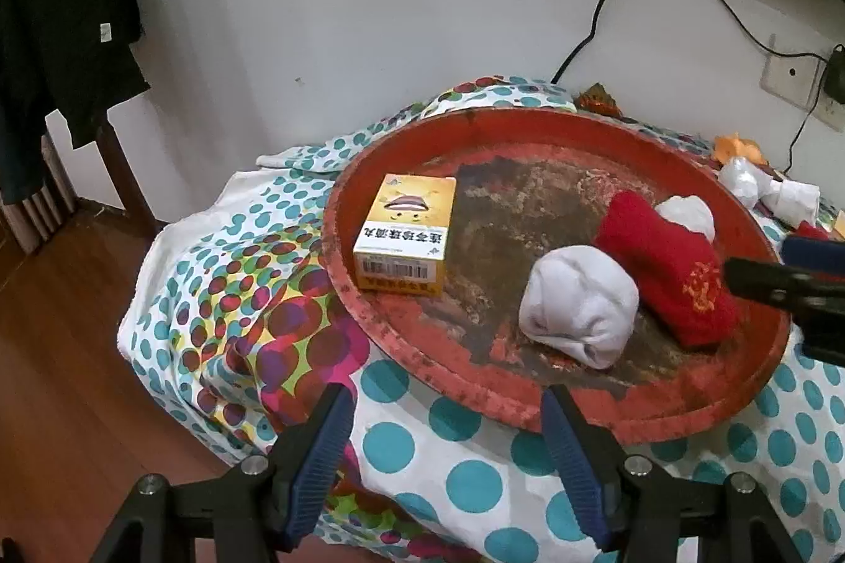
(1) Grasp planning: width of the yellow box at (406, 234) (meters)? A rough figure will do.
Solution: Close to 0.05 meters.
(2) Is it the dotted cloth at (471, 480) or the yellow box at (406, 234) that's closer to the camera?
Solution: The dotted cloth is nearer.
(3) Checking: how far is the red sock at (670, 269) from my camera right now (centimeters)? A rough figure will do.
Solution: About 19 centimeters from the camera.
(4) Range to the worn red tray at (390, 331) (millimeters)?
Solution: It's 159 millimeters away.
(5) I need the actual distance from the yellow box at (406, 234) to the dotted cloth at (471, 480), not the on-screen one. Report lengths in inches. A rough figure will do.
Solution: About 5 inches.
